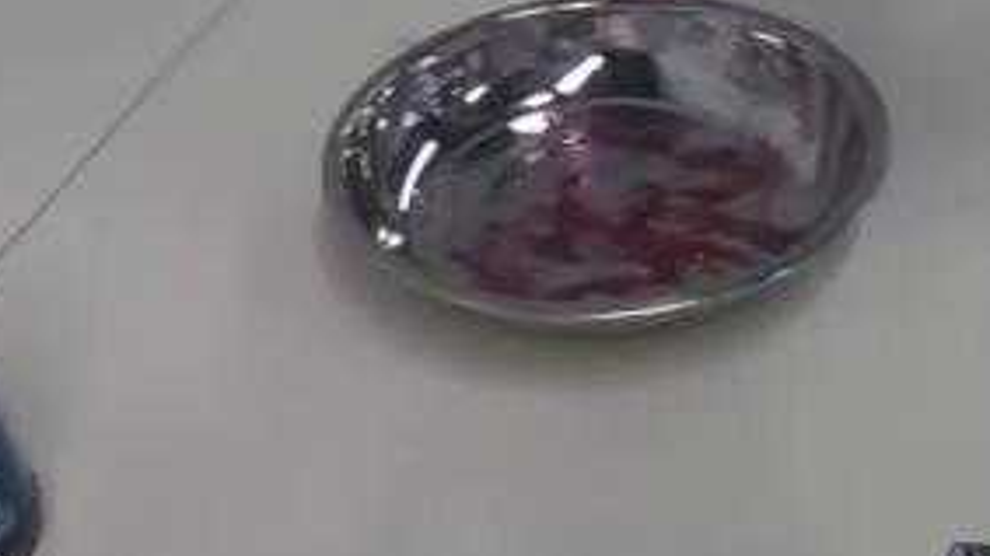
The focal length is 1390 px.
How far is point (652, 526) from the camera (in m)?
0.293
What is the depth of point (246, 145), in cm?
41.4
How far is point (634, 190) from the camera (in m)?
0.366
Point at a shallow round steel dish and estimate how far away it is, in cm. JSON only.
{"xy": [589, 162], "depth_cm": 37.6}
